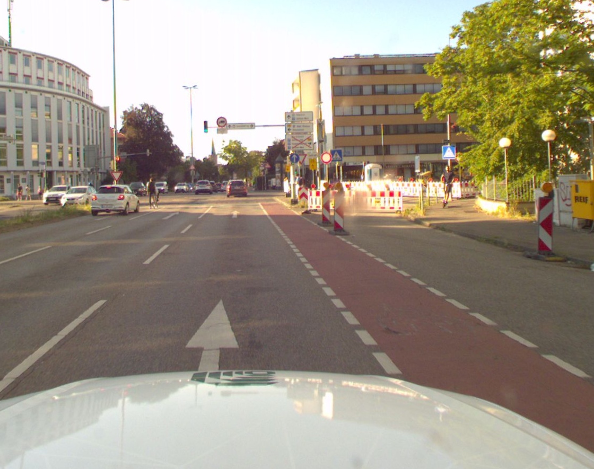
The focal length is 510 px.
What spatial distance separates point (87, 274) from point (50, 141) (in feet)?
241

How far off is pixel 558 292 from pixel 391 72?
76.2 meters

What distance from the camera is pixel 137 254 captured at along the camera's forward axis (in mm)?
10840

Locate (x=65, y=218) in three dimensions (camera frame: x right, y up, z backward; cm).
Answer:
(-1022, 68, -2143)

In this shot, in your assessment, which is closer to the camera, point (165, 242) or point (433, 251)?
point (433, 251)

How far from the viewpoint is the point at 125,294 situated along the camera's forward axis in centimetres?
704

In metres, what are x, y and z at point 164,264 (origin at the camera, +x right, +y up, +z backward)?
(-2.51, -0.55, -9.45)

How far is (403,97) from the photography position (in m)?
73.4

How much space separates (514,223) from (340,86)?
59.2 meters

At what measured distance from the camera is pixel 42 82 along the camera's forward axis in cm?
7192

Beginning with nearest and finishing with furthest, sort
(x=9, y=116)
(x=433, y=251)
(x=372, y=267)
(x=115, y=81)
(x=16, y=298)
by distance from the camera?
(x=16, y=298) < (x=372, y=267) < (x=433, y=251) < (x=115, y=81) < (x=9, y=116)

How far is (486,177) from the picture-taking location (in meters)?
22.2

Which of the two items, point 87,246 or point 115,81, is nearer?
point 87,246

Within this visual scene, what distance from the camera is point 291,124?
34977 millimetres

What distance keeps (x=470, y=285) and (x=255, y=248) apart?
5244mm

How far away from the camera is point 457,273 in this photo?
29.5 feet

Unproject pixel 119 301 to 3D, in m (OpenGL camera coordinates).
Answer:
(-2.31, -0.84, -6.48)

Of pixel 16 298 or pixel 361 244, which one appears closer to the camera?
pixel 16 298

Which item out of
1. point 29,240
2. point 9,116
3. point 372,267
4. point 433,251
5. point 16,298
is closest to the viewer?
point 16,298

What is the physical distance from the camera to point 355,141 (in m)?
72.9

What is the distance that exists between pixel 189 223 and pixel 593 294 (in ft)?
46.1

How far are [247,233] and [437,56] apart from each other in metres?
14.1

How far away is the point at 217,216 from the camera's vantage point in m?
22.9
